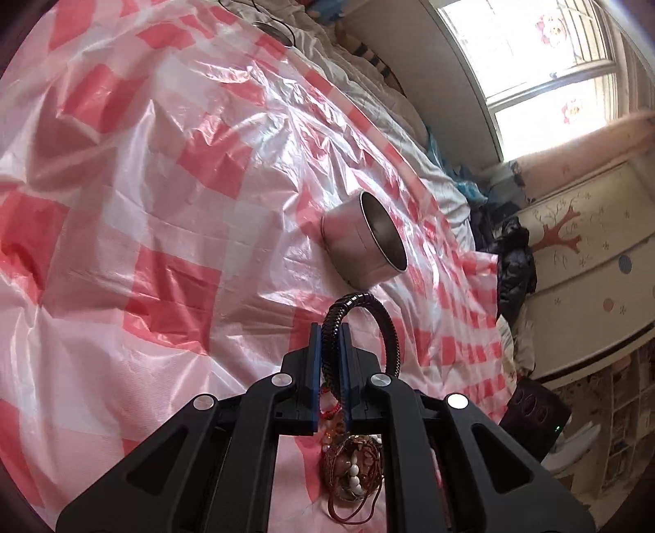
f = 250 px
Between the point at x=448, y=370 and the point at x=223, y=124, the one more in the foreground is the point at x=223, y=124.
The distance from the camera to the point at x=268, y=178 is 19.3 cm.
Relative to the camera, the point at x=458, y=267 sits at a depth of 77.2 cm.
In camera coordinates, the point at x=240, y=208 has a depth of 16.9 cm.
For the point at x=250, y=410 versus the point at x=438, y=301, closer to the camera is the point at x=250, y=410.
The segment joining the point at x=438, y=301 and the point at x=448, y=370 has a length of 13.1 cm.
